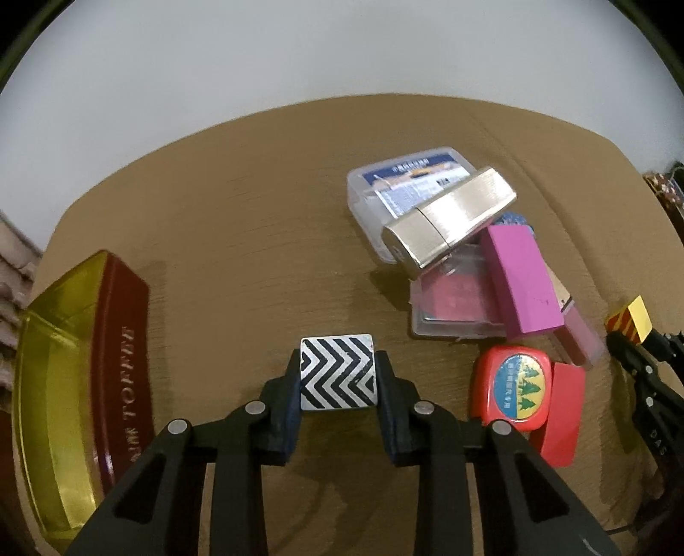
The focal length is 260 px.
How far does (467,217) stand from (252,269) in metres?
0.13

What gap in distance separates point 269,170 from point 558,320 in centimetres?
24.0

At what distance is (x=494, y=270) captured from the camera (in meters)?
0.13

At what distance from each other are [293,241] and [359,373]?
0.344 ft

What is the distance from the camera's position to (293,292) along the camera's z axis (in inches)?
6.14

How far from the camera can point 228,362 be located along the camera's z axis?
14.0 cm

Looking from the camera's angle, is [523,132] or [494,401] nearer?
[494,401]

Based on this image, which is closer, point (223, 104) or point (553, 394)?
point (553, 394)

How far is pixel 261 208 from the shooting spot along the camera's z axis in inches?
7.37

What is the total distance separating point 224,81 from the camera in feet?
0.76

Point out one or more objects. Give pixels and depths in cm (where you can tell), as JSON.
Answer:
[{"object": "open red-and-gold toffee tin", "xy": [76, 385]}, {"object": "black-and-white zigzag cube", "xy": [338, 371], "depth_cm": 10.0}]

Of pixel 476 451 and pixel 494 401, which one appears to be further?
pixel 494 401

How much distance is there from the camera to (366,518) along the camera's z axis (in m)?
0.10

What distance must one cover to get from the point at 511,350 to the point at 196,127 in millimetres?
426

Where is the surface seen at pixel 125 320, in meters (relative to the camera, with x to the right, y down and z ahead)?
(-0.148, 0.020, 0.136)

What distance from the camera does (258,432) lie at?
70 mm

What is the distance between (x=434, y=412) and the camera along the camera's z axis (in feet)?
0.24

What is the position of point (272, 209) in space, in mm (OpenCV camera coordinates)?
(-51, -61, 186)
